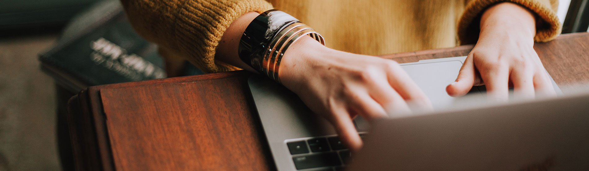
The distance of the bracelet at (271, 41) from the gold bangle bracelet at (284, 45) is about 0.5 in.
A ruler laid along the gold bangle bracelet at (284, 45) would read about 2.3 in.
